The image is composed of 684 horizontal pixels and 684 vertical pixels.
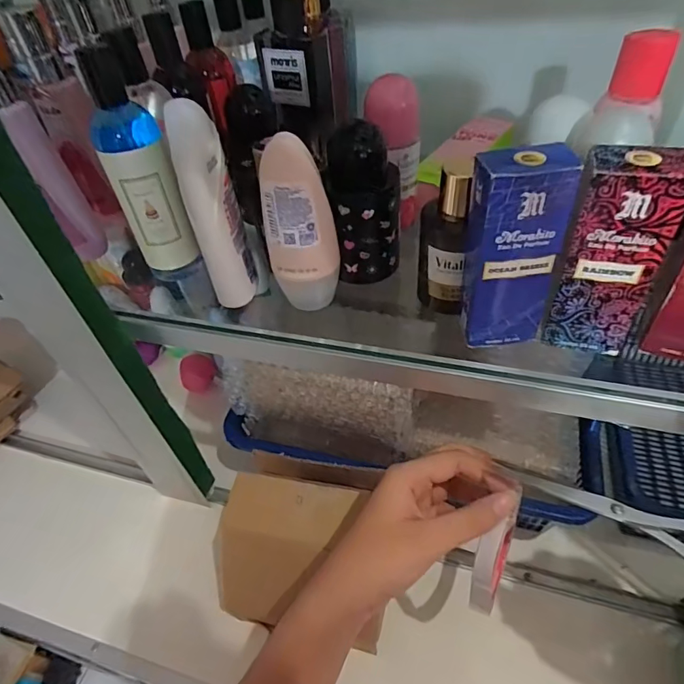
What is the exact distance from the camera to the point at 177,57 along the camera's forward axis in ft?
1.104

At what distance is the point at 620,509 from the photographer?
0.251 m

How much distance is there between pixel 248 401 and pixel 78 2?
0.343 meters

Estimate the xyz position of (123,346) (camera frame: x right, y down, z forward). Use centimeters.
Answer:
(-16.3, 0.4, 34.2)

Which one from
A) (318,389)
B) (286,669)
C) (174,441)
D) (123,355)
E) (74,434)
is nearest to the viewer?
(286,669)

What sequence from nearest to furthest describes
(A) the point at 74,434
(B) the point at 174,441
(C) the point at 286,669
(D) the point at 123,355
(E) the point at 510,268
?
(E) the point at 510,268 < (C) the point at 286,669 < (D) the point at 123,355 < (B) the point at 174,441 < (A) the point at 74,434

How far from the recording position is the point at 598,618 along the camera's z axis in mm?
386

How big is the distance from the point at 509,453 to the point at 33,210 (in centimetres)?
38.8

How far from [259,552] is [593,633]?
11.19 inches

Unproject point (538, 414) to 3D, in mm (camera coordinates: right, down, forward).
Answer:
(178, 66, 416)

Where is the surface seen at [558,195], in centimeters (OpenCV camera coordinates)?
(9.9, -6.6, 20.9)

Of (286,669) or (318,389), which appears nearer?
(286,669)

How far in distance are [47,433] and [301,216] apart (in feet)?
1.732

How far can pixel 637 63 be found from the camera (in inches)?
9.99

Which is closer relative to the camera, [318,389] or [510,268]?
[510,268]

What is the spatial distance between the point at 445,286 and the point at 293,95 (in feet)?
0.755

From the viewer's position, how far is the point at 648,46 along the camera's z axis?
0.249m

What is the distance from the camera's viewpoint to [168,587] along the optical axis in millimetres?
417

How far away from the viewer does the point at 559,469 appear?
1.253 feet

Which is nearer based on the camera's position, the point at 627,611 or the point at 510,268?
the point at 510,268

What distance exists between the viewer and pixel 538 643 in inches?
14.93

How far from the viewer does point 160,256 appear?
32.8 centimetres

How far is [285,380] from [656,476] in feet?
1.017
